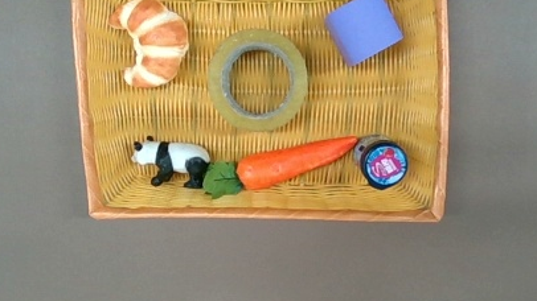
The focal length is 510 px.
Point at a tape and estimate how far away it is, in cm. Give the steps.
Position in the image: (245, 41)
Edges: (257, 29), (257, 130)
Span in pixels = 130 - 29 = 101 px
Physical span ~ 11.1 cm
Depth = focal length * physical span / span in pixels = 510 * 11.1 / 101 = 56.0 cm
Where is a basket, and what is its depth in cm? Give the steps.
Position in the image: (394, 94)
Edges: (78, 88), (447, 88)
Span in pixels = 447 - 78 = 369 px
Physical span ~ 39.7 cm
Depth = focal length * physical span / span in pixels = 510 * 39.7 / 369 = 54.9 cm
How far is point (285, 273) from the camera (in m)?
0.636
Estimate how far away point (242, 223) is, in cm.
62.9
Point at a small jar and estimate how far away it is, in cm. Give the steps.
Position in the image: (382, 163)
Edges: (363, 171), (400, 148)
Span in pixels = sqrt((400 - 363)**2 + (171 - 148)**2) = 44 px
Physical span ~ 4.5 cm
Depth = focal length * physical span / span in pixels = 510 * 4.5 / 44 = 52.2 cm
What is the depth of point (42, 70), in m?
0.609
